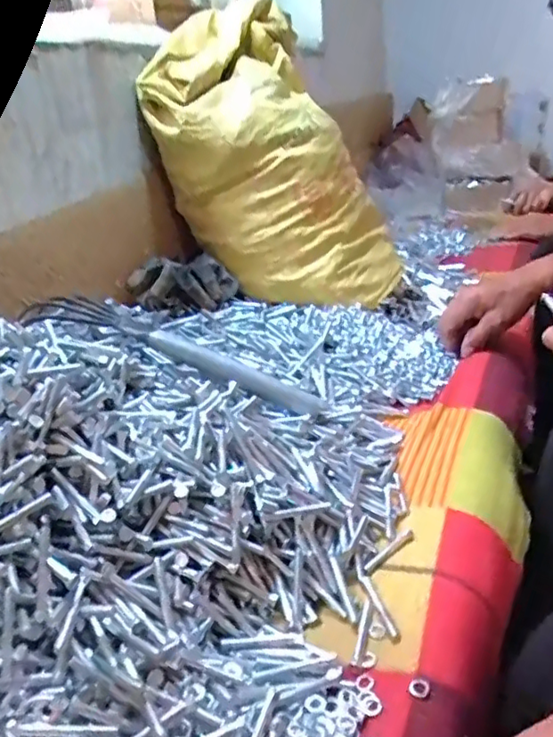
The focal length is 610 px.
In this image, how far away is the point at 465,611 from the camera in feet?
1.490

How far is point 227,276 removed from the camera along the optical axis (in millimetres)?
881

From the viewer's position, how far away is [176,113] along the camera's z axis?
2.680 feet

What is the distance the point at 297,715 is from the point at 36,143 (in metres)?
0.630

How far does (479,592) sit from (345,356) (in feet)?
1.234

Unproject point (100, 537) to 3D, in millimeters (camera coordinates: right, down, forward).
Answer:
(-125, 120, 427)

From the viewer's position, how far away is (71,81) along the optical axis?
728mm

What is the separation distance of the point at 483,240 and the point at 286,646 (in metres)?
1.349

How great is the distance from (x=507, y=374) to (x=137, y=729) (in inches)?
26.80

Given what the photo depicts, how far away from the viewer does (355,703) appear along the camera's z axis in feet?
1.245

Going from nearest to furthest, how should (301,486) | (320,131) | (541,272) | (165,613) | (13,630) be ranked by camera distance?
1. (13,630)
2. (165,613)
3. (301,486)
4. (541,272)
5. (320,131)

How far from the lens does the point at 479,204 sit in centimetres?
189.7

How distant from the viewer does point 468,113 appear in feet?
6.318

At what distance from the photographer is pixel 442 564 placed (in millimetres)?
481

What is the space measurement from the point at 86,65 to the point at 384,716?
758 mm

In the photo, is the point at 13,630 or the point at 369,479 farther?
the point at 369,479

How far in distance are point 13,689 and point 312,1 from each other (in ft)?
6.193

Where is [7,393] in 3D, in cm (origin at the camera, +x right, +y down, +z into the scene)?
(-19.9, 1.9, 44.9)

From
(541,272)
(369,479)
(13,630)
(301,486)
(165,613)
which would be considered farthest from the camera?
(541,272)

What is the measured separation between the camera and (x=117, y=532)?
0.432 meters

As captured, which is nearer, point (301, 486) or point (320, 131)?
point (301, 486)

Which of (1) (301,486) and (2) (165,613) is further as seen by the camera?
(1) (301,486)

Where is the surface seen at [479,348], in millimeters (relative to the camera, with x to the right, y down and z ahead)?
(272, -27, 817)
